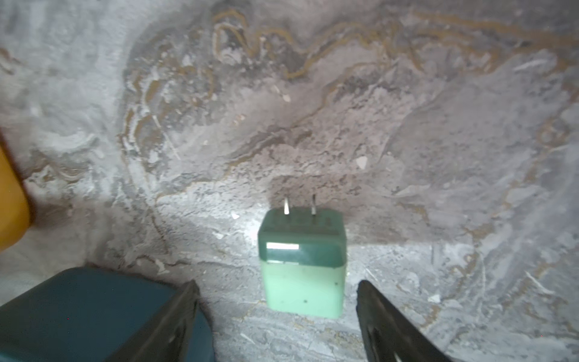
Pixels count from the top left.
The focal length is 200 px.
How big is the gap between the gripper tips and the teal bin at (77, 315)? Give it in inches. 5 inches
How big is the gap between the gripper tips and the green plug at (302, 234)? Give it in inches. 1 inch
